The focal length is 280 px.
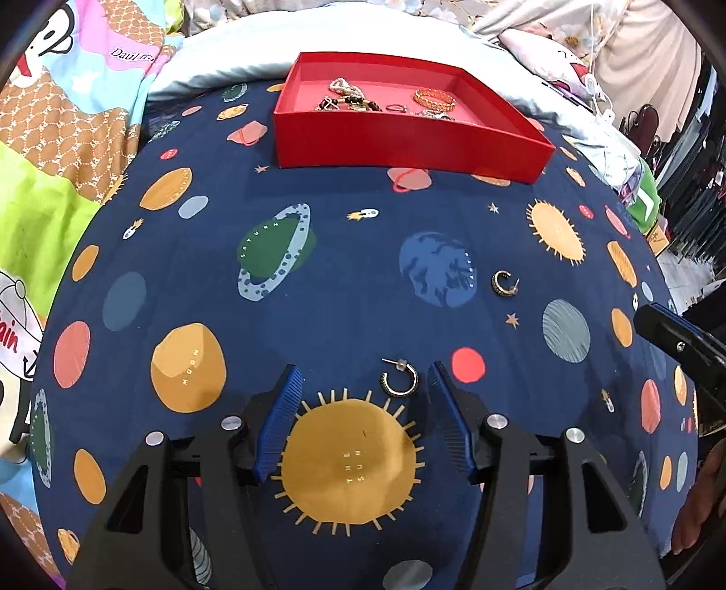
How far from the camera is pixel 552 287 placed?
0.555 feet

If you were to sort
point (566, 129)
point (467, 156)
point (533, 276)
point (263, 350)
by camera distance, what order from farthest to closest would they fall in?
point (566, 129), point (467, 156), point (533, 276), point (263, 350)

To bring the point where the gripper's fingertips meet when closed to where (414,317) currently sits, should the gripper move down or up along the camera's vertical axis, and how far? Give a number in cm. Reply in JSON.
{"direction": "up", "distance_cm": 2.3}

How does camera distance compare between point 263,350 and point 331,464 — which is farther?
point 263,350

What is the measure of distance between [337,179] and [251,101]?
213mm

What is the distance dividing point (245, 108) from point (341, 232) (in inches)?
9.43

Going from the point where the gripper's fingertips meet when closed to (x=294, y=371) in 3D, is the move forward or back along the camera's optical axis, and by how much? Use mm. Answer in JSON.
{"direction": "back", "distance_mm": 20}

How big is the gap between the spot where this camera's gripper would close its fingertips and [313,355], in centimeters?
2.5

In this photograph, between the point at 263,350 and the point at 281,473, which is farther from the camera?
the point at 263,350

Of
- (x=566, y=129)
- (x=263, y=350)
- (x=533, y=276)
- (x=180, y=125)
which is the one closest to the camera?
(x=263, y=350)

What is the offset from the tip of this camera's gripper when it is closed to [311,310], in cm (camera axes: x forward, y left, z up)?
(1.3, 2.7, 2.7)

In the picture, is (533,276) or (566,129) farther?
(566,129)

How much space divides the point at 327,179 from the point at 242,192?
0.208 feet

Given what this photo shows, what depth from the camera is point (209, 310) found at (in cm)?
13.6

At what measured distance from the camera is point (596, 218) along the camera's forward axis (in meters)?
0.23

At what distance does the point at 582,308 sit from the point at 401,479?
0.575ft

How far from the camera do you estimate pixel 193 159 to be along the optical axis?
0.660 feet

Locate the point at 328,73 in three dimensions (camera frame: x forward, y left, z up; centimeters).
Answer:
(29.8, 4.9, 31.0)

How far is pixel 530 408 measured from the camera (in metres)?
0.13

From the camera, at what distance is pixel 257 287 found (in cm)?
14.6

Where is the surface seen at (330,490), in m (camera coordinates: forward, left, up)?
(0.101, 0.015, -0.087)

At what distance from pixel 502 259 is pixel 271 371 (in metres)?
0.16

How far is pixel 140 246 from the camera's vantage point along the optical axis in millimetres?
150

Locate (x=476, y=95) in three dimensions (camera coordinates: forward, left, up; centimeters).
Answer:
(28.4, -15.4, 27.2)

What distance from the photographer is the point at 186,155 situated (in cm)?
20.4

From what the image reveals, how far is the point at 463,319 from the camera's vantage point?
150 mm

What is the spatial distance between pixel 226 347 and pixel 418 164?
19.1cm
